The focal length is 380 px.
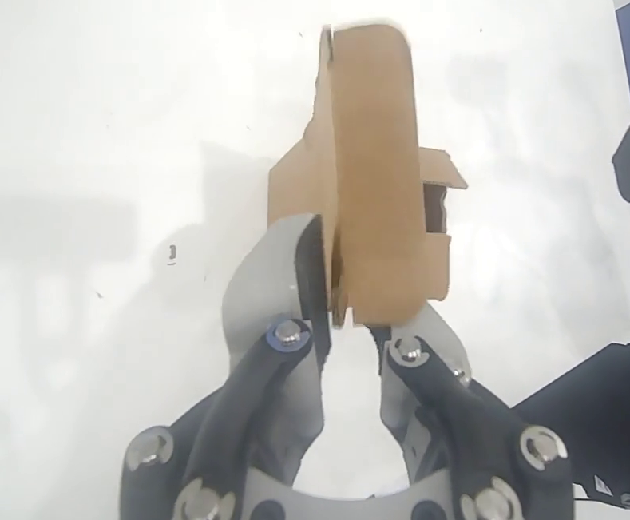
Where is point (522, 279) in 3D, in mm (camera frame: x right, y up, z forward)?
(193, -18, 337)

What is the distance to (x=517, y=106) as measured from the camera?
332mm

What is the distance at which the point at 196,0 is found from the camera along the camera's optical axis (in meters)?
0.24

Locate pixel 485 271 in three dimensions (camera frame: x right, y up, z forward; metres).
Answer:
(0.149, -0.010, 0.321)

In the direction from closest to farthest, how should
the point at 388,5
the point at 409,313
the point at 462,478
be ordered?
1. the point at 462,478
2. the point at 409,313
3. the point at 388,5

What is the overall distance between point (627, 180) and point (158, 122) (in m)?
0.30

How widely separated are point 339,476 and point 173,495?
242 mm

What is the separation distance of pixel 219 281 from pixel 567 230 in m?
0.34

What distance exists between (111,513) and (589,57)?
22.35 inches

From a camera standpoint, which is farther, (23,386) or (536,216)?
(536,216)

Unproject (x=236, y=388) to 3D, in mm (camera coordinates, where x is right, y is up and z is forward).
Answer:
(-16, -27, 81)

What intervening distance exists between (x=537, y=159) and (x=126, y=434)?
0.39m

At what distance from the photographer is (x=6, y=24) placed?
0.20 meters

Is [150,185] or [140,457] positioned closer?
[140,457]

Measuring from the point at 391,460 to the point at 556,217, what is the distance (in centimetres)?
27.4

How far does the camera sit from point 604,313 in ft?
1.26

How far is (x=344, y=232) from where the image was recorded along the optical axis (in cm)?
9.0

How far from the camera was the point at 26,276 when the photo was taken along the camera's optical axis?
0.21m

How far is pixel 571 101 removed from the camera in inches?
14.16

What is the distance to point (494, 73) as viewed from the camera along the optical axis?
32.2cm

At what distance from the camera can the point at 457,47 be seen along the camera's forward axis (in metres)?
0.31

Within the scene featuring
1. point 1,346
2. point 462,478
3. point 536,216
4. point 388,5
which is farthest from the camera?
point 536,216

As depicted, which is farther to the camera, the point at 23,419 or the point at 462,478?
the point at 23,419
